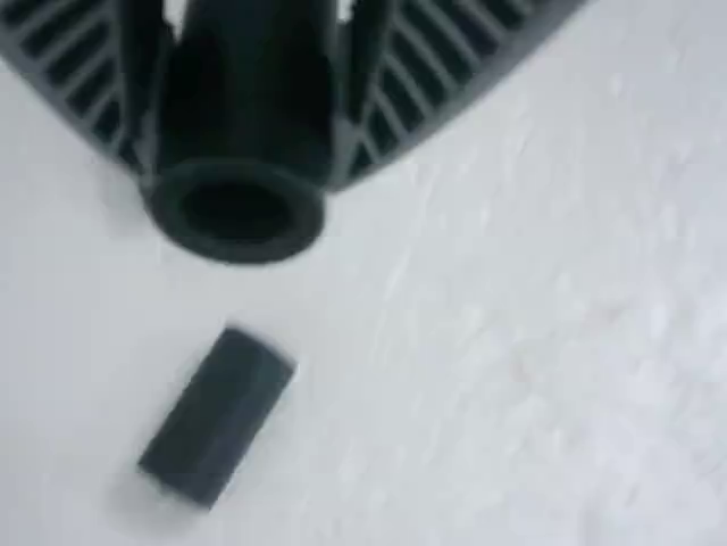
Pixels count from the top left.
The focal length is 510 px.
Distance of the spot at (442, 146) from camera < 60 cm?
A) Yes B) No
A) Yes
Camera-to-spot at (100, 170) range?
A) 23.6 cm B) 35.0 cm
A) 23.6 cm
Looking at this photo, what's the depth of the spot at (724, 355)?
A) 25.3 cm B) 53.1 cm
A) 25.3 cm
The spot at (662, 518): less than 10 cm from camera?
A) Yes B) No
B) No
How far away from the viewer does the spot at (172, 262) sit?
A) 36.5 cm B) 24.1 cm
B) 24.1 cm
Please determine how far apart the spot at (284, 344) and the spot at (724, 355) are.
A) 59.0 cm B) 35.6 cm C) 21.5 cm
C) 21.5 cm
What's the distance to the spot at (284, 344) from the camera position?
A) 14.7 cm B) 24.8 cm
B) 24.8 cm
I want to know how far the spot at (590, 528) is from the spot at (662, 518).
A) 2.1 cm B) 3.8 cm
B) 3.8 cm
